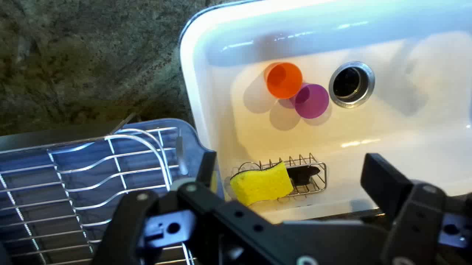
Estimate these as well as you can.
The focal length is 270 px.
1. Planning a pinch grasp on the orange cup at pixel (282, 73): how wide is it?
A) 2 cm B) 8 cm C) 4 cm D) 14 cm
B
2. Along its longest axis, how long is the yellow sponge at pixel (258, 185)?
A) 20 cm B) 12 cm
B
